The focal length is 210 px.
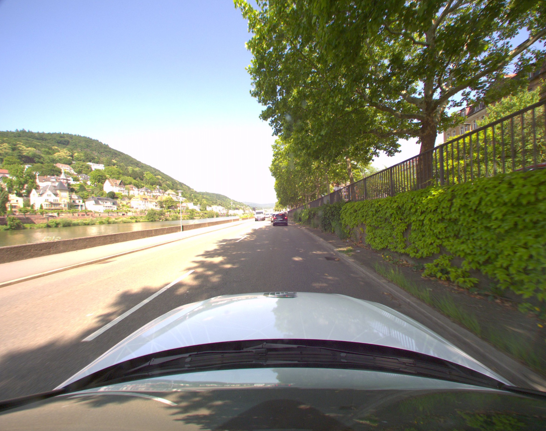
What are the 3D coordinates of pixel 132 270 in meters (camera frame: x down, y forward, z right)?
(1.57, 6.09, -4.08)

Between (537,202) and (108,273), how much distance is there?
865cm

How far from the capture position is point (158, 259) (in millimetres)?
7465

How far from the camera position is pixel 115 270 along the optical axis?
6.27m

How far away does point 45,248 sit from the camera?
8.88 m

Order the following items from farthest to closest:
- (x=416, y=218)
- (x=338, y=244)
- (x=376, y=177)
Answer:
(x=338, y=244) → (x=376, y=177) → (x=416, y=218)

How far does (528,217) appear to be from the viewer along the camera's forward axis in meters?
2.57

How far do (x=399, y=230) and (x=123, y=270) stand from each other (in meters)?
8.04

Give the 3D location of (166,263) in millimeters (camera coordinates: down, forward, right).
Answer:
(1535, 6730, -3447)

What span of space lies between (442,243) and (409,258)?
133 cm

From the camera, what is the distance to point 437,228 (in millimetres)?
4068

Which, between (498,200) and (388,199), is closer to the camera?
(498,200)

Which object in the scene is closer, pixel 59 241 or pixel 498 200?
pixel 498 200

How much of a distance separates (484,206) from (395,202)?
2.42 metres

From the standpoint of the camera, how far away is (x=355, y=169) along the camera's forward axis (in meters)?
34.5

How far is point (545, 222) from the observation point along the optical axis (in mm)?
2428

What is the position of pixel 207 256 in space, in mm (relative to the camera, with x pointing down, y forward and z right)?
(1476, 7523, -2375)

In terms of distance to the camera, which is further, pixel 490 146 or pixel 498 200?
pixel 490 146

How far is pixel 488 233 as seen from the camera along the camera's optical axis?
314 cm

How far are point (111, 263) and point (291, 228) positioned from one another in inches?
624

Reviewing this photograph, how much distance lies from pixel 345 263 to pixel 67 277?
7.81 m

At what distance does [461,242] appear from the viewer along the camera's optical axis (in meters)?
3.55

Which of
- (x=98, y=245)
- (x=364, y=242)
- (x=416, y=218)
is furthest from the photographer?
(x=98, y=245)
